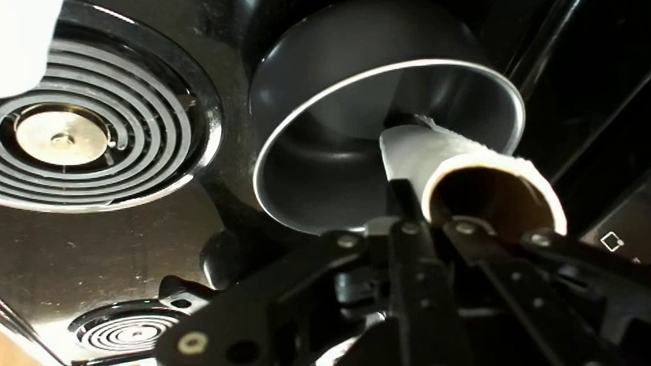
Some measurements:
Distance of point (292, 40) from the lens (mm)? approx. 310 millimeters
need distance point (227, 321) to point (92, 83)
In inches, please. approx. 11.1 inches
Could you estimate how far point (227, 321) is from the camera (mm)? approx. 92 millimeters
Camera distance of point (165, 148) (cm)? approx. 38.9 centimeters
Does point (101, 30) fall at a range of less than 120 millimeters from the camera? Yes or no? no
